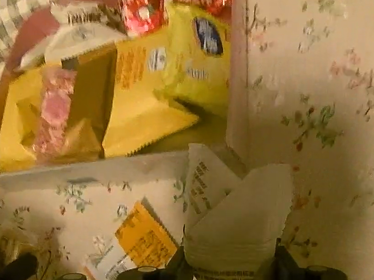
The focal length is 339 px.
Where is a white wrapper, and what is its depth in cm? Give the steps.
Location: (239, 226)
Opposite edges: (184, 240), (275, 247)
Span in pixels = √((275 - 184)² + (247 - 240)²) = 91 px
Physical span ≈ 3.3 cm
Depth = focal length × physical span / span in pixels = 339 × 3.3 / 91 = 12.3 cm
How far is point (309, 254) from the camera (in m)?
0.199
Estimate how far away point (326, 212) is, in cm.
20.4
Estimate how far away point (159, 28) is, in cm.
24.2
